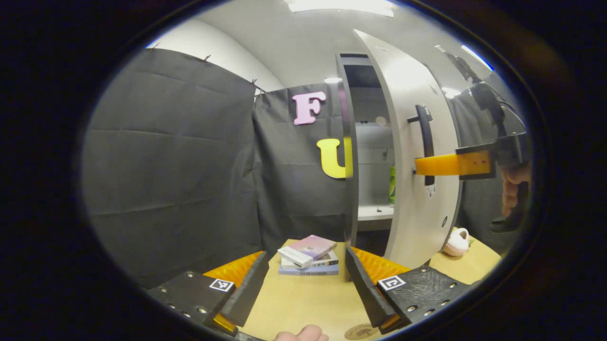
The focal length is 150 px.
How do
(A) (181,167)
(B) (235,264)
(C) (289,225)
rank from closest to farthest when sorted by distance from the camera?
(B) (235,264) → (A) (181,167) → (C) (289,225)

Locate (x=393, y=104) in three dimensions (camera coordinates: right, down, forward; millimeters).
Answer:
(202, -173, 263)

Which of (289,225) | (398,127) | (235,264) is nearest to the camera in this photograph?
(235,264)

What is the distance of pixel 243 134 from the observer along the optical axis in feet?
3.608

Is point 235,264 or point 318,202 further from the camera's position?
point 318,202

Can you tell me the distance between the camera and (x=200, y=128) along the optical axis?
0.863 metres

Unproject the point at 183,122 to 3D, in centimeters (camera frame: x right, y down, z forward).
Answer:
(-79.5, -38.0, 72.6)

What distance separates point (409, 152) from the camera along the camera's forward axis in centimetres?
26.7

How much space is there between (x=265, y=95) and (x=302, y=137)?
580 millimetres

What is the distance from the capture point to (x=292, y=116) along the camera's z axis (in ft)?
3.434

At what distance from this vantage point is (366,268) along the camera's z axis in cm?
9.1

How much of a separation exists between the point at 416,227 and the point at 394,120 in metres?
0.297

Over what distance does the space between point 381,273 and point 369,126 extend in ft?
2.872

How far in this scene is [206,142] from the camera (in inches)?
35.80

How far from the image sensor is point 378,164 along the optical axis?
30.82 inches

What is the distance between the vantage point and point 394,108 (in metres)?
0.264

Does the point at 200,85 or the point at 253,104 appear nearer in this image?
the point at 200,85

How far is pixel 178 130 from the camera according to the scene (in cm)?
69.4

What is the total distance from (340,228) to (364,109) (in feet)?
2.830

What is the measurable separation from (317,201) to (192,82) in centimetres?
136.4

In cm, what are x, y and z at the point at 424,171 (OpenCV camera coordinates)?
(21.5, -0.3, 20.5)

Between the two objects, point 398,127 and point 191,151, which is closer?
point 398,127

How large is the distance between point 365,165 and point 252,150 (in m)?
0.805
